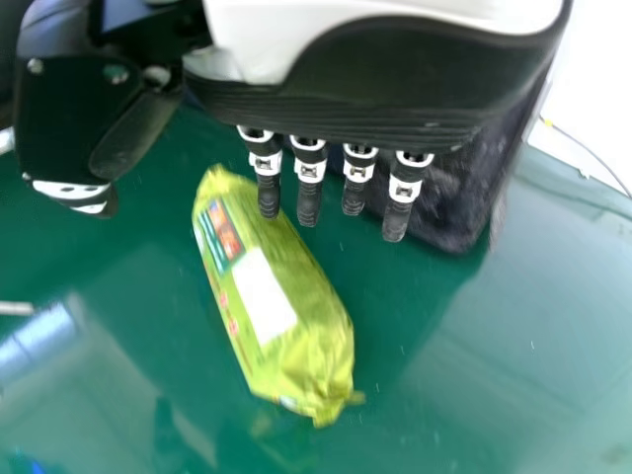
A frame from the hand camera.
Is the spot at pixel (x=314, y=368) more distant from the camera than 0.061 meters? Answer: yes
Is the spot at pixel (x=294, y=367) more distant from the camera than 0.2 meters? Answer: no
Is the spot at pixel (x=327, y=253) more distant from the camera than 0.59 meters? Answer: no
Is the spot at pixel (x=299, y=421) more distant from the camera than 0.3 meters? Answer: no
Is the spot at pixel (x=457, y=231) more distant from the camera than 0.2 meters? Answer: yes
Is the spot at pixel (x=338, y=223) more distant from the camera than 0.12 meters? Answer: yes
